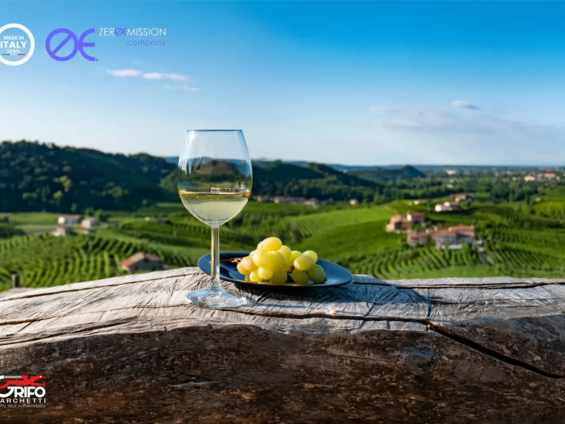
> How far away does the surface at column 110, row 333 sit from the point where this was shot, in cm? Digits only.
72.8
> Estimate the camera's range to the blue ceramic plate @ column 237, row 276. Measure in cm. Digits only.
79.4
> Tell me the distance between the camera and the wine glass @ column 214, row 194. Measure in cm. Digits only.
74.1
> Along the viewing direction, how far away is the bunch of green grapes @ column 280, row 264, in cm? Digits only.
77.4
